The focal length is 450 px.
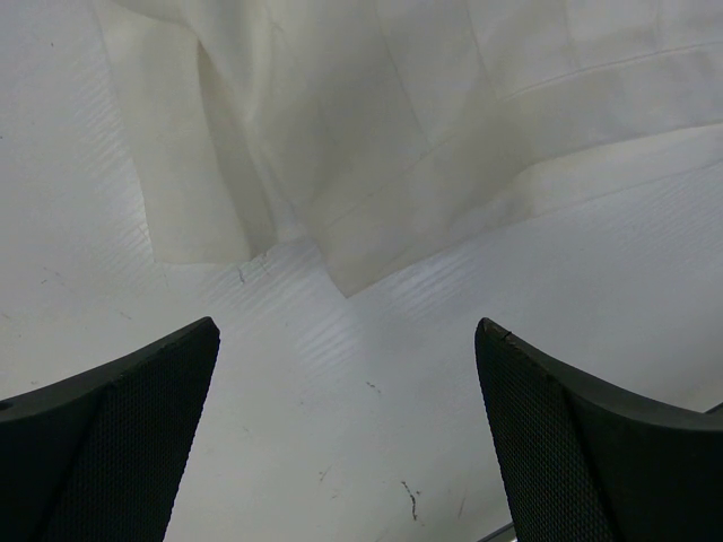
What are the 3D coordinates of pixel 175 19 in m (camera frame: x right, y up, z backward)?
(-0.081, 0.112, -0.192)

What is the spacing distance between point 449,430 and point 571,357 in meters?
0.091

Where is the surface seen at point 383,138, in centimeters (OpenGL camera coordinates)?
(1.1, 6.7, -21.8)

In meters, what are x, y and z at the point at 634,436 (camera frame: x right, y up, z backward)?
(0.038, -0.022, -0.061)

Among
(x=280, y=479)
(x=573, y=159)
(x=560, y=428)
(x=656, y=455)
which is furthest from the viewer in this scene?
(x=280, y=479)

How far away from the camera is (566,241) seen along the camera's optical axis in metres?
0.247

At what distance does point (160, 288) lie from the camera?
0.239 metres

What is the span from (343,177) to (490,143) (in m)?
0.076

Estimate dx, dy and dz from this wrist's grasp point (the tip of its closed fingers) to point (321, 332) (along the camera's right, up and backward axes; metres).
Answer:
(-0.017, -0.016, -0.107)

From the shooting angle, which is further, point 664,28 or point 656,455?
point 664,28

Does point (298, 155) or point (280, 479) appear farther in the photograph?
point (280, 479)

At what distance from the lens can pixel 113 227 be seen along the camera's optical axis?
0.225m

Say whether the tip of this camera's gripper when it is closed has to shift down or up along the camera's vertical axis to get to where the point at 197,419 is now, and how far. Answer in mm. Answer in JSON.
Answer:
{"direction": "down", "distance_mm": 25}

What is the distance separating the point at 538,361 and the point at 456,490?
0.251m

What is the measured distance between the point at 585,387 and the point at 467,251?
6.37 inches

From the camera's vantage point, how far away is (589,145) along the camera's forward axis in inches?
8.95

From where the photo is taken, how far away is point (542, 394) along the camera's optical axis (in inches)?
3.60

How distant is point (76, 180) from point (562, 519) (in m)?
0.240

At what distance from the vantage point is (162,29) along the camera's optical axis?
19.4 centimetres

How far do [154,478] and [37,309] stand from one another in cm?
18.8

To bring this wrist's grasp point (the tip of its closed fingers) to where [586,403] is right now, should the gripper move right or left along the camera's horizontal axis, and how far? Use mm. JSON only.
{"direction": "right", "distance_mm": 46}

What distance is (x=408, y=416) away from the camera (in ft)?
0.935

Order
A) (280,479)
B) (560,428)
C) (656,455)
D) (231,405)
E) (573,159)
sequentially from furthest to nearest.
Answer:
(280,479) > (231,405) > (573,159) > (560,428) > (656,455)

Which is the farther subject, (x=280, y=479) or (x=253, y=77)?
(x=280, y=479)

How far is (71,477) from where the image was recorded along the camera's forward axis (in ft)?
0.244

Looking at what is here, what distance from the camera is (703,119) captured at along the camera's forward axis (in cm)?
22.7

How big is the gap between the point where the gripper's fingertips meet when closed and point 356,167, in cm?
10.2
